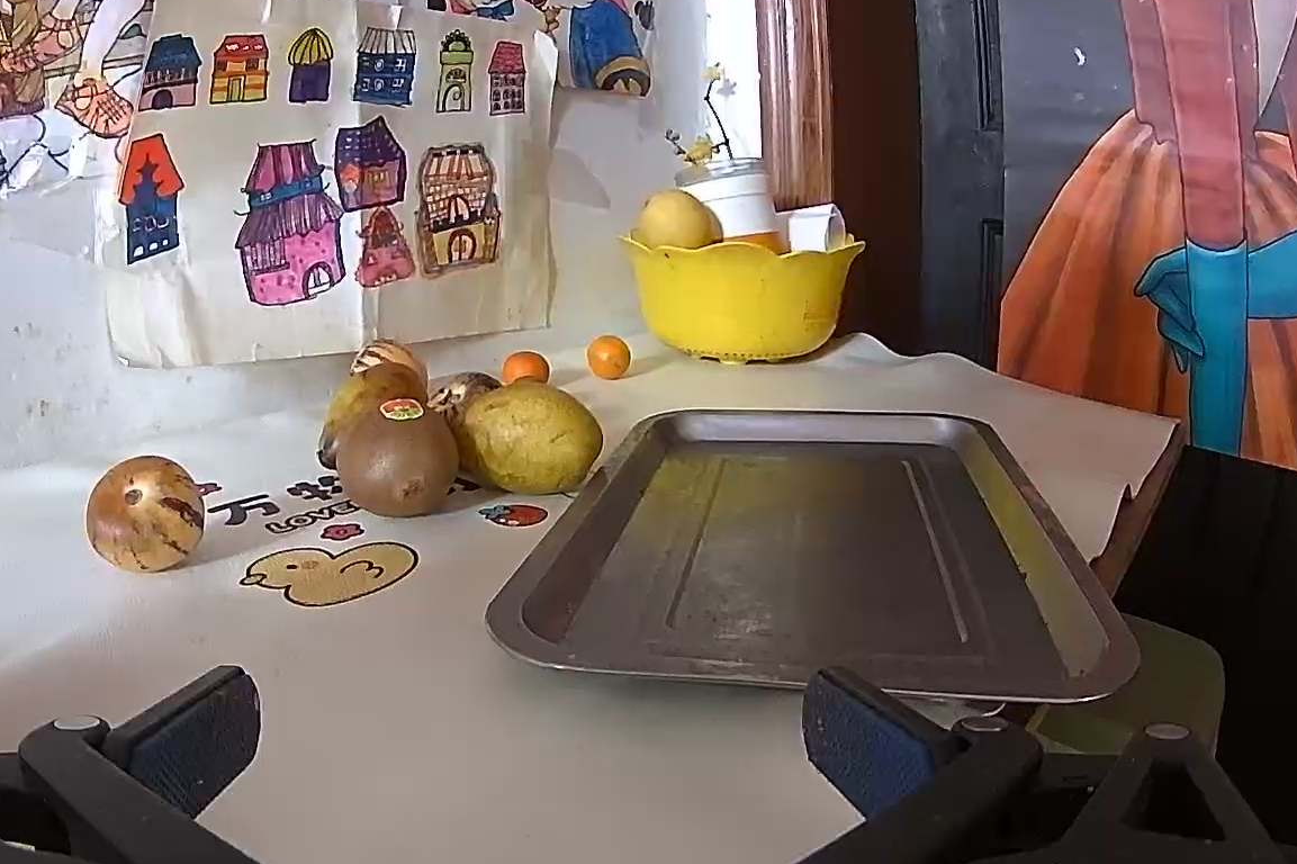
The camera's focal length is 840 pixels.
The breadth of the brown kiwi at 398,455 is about 5.6 cm.
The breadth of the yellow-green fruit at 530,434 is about 6.8 cm.
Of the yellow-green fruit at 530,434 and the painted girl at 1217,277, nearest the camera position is the yellow-green fruit.
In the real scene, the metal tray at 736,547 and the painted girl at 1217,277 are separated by 72.6 cm, point to point.
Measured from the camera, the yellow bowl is 63.1 cm away.
